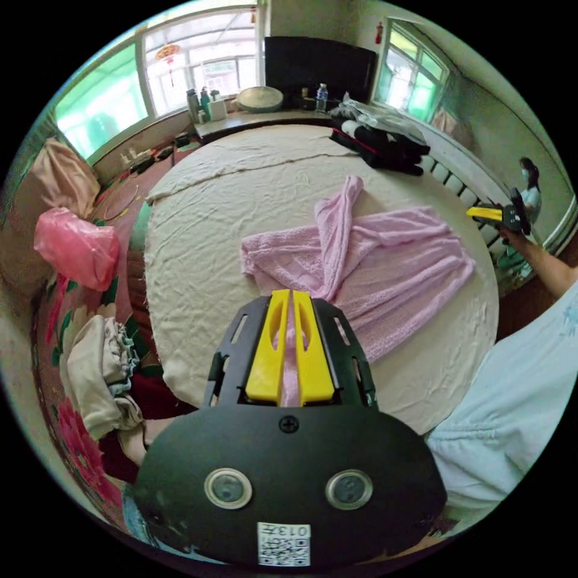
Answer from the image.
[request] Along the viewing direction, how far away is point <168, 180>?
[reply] 403 mm
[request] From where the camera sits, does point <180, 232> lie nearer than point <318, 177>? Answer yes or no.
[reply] yes
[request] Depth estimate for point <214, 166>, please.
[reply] 425 mm
